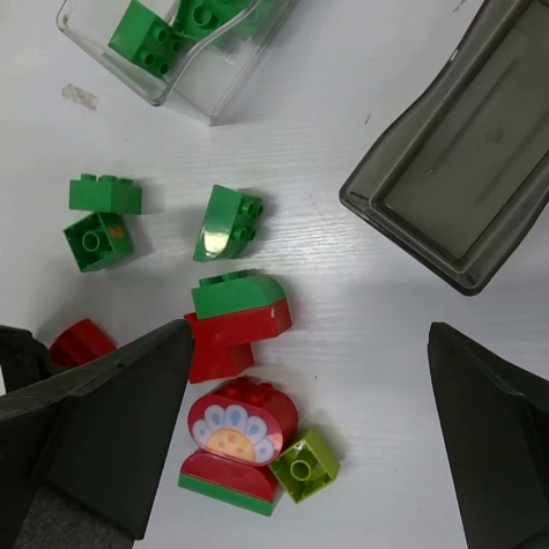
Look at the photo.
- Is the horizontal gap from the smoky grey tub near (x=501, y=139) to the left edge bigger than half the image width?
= yes
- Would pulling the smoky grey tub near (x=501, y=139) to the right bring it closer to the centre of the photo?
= no
